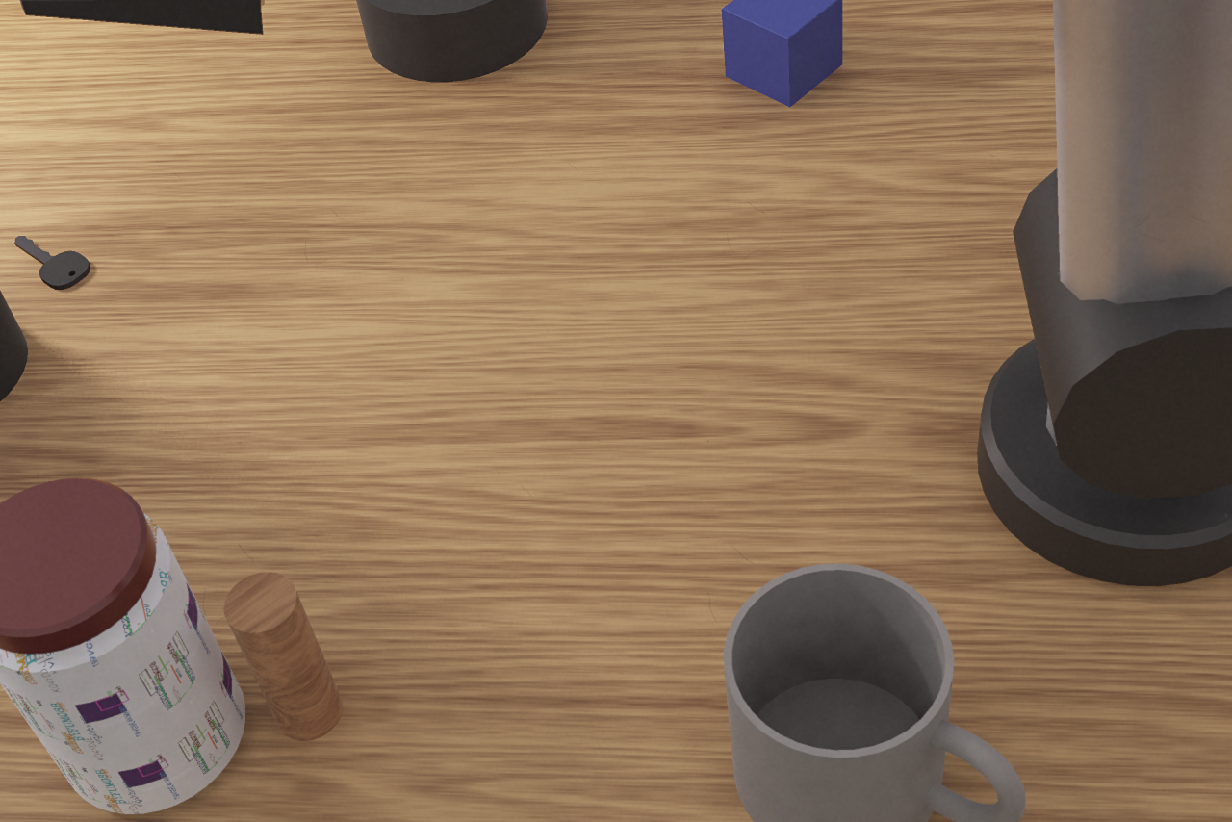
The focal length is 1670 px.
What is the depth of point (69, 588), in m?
0.606
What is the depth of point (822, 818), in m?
0.626
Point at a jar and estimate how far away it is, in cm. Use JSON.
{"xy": [111, 649], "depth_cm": 61.1}
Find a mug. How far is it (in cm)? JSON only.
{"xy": [850, 693], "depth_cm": 69.6}
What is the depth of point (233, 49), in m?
1.047
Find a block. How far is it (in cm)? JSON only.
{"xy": [782, 44], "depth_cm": 92.5}
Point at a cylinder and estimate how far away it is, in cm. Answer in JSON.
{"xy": [284, 655], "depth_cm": 66.4}
